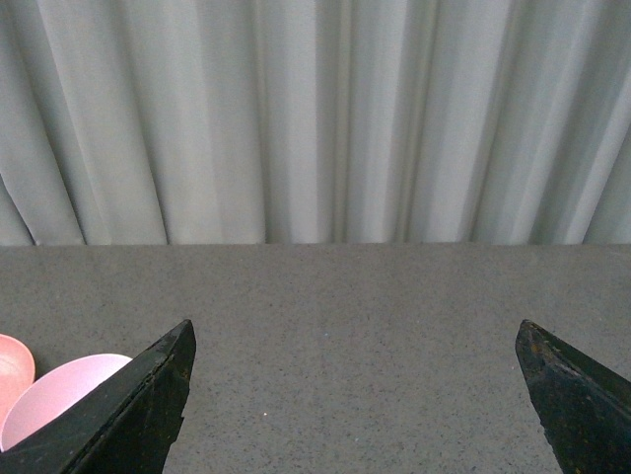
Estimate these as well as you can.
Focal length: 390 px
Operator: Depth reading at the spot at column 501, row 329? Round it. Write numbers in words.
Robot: Fifty-one centimetres
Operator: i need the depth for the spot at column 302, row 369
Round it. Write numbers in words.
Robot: Forty-five centimetres
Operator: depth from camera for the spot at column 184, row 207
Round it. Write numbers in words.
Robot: Sixty-seven centimetres
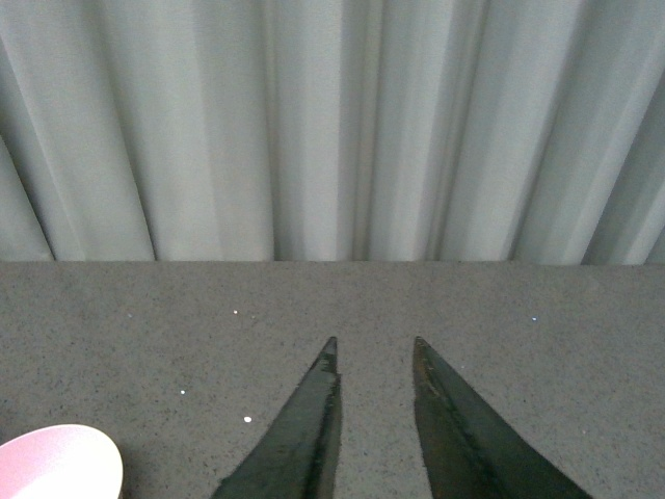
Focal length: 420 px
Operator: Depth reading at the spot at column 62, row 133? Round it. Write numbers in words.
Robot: Forty-eight centimetres
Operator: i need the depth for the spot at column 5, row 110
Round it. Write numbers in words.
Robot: Forty-nine centimetres
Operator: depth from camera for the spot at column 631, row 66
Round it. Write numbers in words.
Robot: Forty-nine centimetres
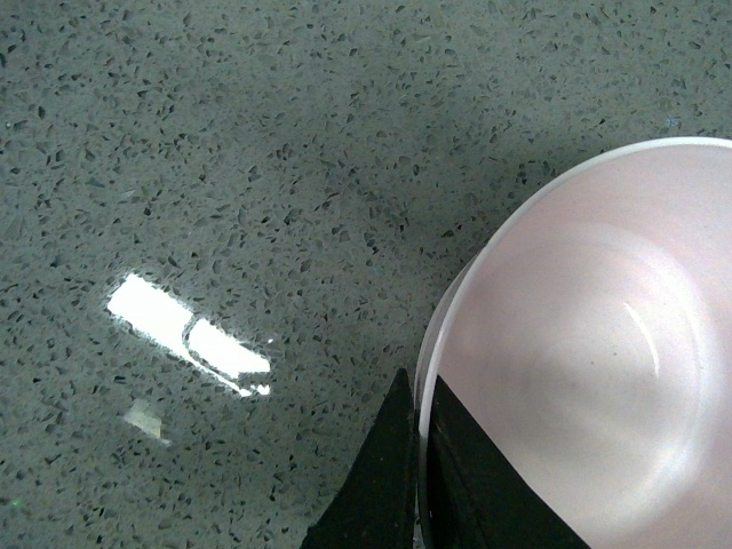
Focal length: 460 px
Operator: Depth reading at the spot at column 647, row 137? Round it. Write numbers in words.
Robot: Fourteen centimetres
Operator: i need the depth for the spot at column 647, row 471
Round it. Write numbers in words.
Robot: Thirteen centimetres
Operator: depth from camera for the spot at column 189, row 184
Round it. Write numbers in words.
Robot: Twelve centimetres
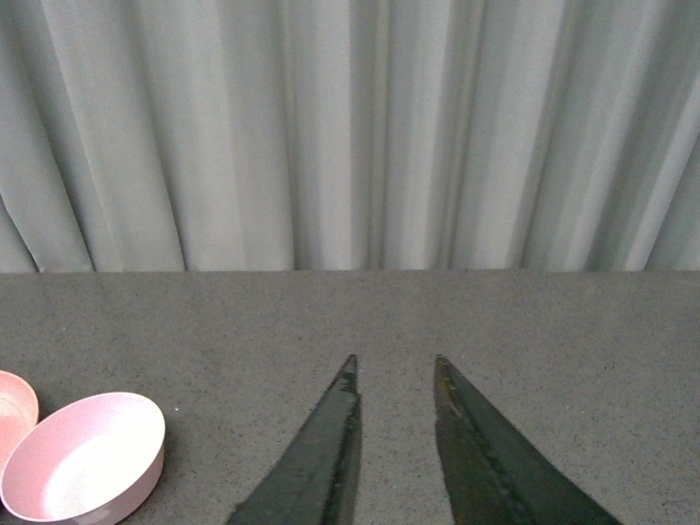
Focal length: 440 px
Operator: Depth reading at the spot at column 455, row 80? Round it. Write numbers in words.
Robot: Fifty-nine centimetres
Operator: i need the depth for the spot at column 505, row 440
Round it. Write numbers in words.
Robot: Seven centimetres
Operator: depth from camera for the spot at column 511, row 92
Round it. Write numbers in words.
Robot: Fifty-nine centimetres
